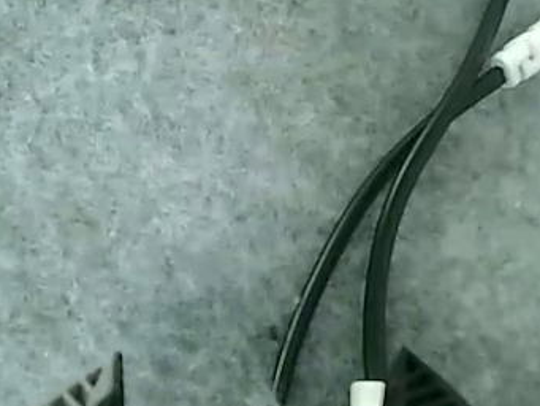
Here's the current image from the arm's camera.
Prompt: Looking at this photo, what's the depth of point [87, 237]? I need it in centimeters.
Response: around 16.0cm

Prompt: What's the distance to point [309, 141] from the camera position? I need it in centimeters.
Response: around 17.4cm

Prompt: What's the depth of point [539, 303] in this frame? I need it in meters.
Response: around 0.175m

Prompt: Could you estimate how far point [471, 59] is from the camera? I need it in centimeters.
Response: around 18.0cm

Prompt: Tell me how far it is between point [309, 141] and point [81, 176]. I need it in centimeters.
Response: around 5.5cm

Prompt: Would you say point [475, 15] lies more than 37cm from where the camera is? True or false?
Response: false

